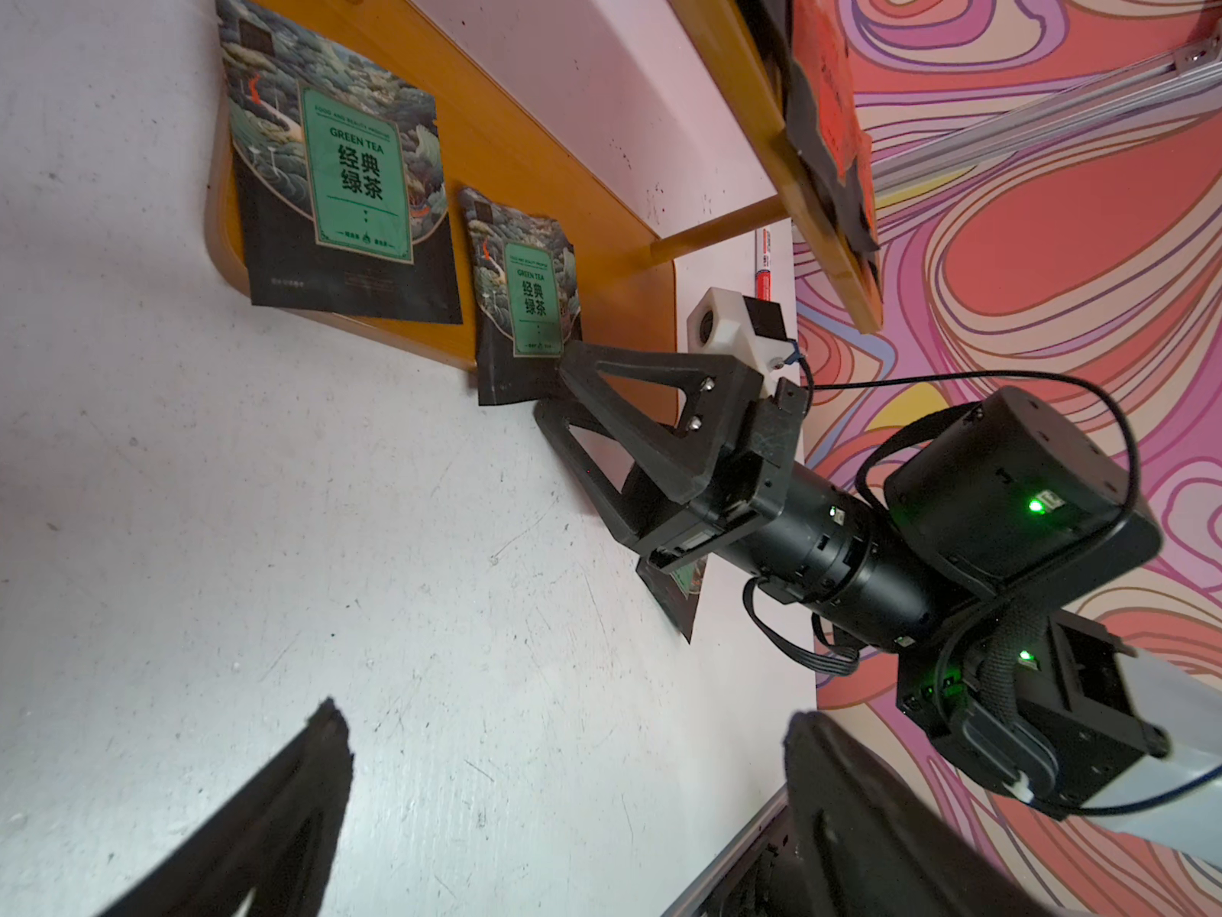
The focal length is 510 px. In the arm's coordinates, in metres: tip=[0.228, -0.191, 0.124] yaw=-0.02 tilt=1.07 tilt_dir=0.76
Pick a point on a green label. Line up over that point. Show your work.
Green label: pixel (353, 147)
Where the gripper would land: (287, 666)
Offset right in the image ~ -0.002 m
Offset up in the image ~ 0.164 m
Image right, in the arm's axes = (cos(yaw), sin(yaw)) = (cos(-0.02), sin(-0.02)) = (1.000, -0.020)
Image up, in the arm's axes = (-sin(yaw), cos(yaw)) = (0.020, 1.000)
Move = offset right * image right + offset up * image up = -0.002 * (1.000, -0.020) + 0.164 * (0.020, 1.000) = (0.001, 0.164) m
Target = tip + move = (0.228, -0.191) + (0.001, 0.164) = (0.229, -0.027) m
Length of the move = sqrt(0.001**2 + 0.164**2) = 0.164 m
Lined up to begin with (within 0.02 m)? 0.164 >= 0.02, so no
